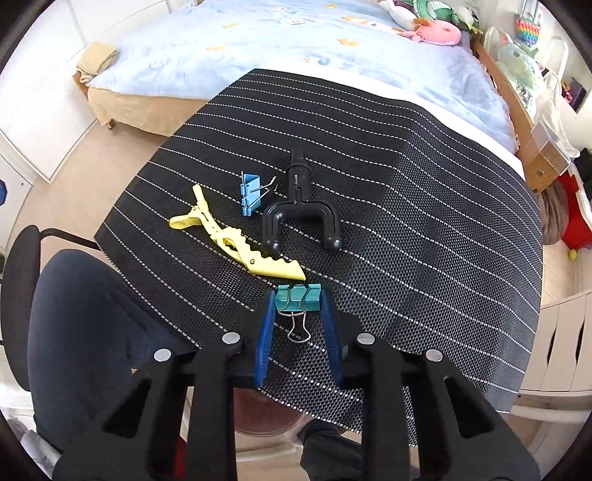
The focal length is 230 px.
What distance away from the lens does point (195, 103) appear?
455 millimetres

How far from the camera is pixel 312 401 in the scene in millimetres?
109

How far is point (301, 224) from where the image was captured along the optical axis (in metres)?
0.153

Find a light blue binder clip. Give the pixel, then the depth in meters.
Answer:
(249, 194), 0.148 meters

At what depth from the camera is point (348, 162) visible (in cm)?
17.3

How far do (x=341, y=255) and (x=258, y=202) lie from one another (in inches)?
2.64

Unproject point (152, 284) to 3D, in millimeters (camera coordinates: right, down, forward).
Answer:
(-106, 33, 142)

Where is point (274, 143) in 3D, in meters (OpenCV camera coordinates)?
(-0.019, -0.085, 0.186)

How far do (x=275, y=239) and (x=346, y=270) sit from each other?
48mm

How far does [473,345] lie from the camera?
113 millimetres

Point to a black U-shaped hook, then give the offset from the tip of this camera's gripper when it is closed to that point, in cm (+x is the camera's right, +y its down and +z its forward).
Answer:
(301, 208), offset (0.2, -5.7, 1.7)

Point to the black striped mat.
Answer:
(406, 184)

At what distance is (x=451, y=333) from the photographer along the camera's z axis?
0.391 feet

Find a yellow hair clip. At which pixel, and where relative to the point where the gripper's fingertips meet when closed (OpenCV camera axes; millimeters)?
[236,236], offset (-38, -39, 8)

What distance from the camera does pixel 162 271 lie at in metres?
0.146

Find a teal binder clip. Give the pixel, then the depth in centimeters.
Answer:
[296, 298], 12.5 centimeters

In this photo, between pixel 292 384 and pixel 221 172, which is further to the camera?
pixel 221 172

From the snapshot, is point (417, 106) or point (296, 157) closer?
point (296, 157)

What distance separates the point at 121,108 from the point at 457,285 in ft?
3.808

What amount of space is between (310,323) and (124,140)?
1.388 meters

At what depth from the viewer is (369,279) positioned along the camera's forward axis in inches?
5.34

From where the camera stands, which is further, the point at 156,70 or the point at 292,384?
the point at 156,70
